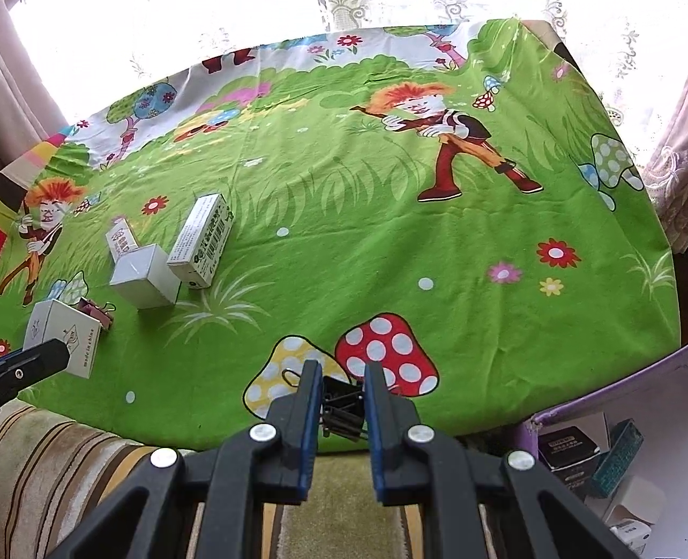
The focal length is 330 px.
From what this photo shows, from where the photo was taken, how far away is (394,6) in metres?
0.455

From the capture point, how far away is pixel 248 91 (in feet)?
1.551

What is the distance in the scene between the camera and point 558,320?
179 mm

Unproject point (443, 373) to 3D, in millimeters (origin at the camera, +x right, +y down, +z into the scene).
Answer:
(57, 53, 176)

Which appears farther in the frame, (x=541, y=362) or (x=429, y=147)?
(x=429, y=147)

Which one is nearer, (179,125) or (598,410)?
(598,410)

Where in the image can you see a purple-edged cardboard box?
[661, 395]

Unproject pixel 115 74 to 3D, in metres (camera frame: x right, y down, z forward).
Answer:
(-0.488, -0.439, 0.474)

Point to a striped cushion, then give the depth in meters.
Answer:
(339,540), 0.101 meters

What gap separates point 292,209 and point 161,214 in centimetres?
15.9

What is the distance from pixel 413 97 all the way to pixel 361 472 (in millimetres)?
415

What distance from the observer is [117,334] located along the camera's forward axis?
231 mm

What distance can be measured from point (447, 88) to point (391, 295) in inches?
13.43

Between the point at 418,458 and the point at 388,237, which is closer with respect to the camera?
the point at 418,458

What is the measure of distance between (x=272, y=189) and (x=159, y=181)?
0.186 metres

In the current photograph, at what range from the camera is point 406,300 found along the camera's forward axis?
208mm

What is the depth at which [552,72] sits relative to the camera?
0.245 m

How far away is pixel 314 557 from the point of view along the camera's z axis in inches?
3.67

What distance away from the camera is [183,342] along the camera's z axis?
21.7 cm
